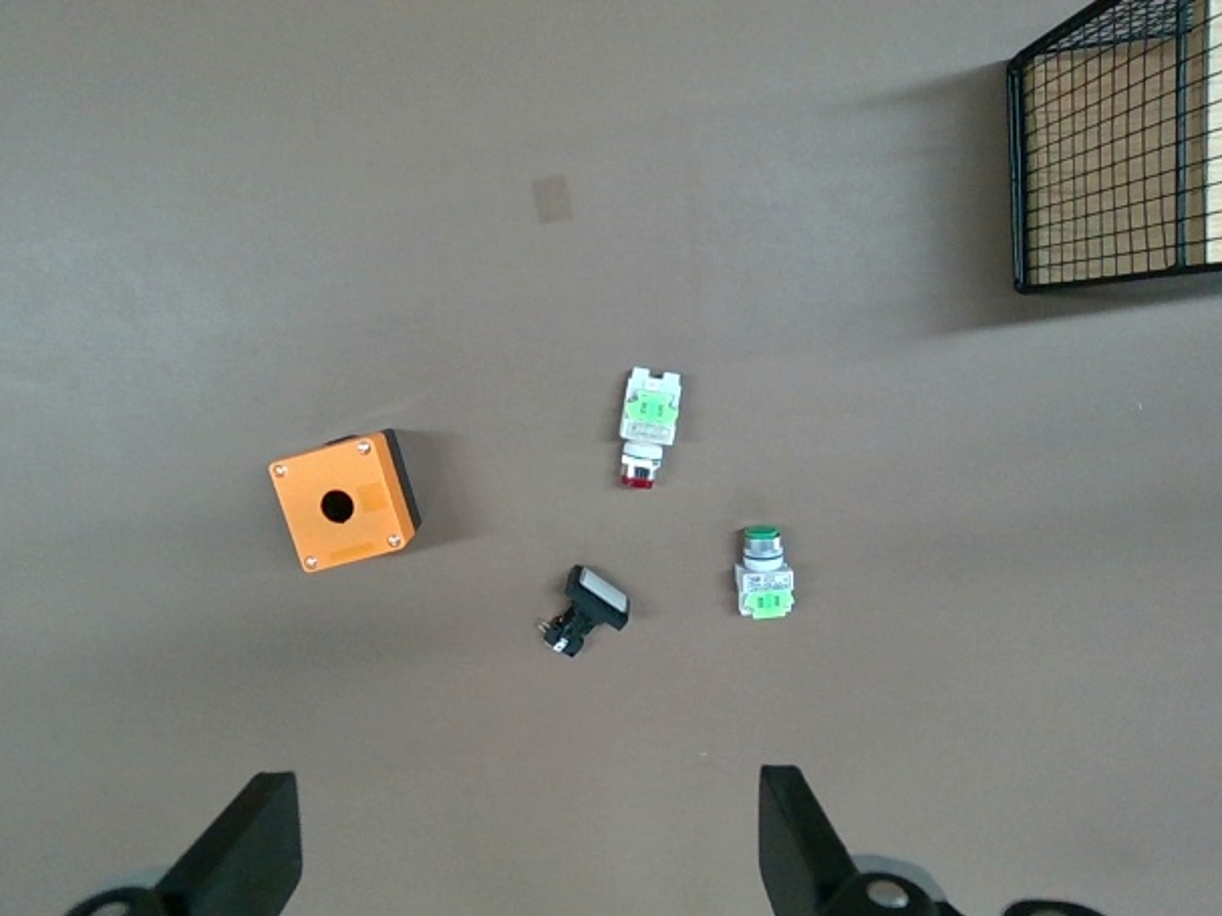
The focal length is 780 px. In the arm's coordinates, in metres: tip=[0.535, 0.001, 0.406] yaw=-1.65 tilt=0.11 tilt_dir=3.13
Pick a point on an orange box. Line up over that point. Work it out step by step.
Orange box: at (343, 492)
Where the gripper would land: (565, 465)
Offset right in the picture ≈ -0.146 m
Offset up in the picture ≈ -0.006 m
Picture right, in the arm's axes = (cos(yaw), sin(yaw)) = (cos(-1.65), sin(-1.65)) = (-0.079, -0.997)
Picture up, in the arm's axes = (-sin(yaw), cos(yaw)) = (0.997, -0.079)
Move = offset right × picture right + offset up × picture up = -0.146 × (-0.079, -0.997) + (-0.006) × (0.997, -0.079) = (0.006, 0.146) m
New position = tip + move = (0.535, 0.001) + (0.006, 0.146) = (0.541, 0.147) m
Distance to move = √(0.006² + 0.146²) = 0.146 m
Lined up before moving (within 0.02 m)? 0.146 ≥ 0.02, so no
